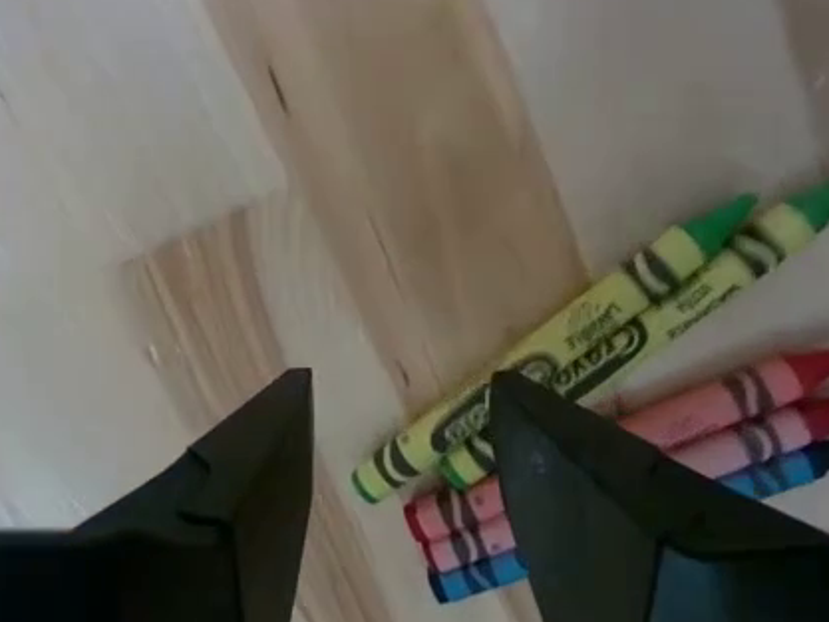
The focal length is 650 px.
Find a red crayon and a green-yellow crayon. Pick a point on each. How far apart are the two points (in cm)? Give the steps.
Red crayon: pixel (744, 446), depth ~ 12.4 cm
Green-yellow crayon: pixel (633, 289), depth ~ 11.7 cm
Difference in the image plane ~ 3.9 cm
Depth difference = 12.4 - 11.7 = 0.7 cm
Straight-line distance = sqrt(difference in the image plane**2 + depth difference**2) = sqrt(3.9**2 + 0.7**2) = 4.0 cm
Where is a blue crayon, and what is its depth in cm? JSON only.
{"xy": [792, 469], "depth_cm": 12.3}
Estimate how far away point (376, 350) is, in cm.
12.8
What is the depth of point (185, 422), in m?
0.135
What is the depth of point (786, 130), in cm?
11.1
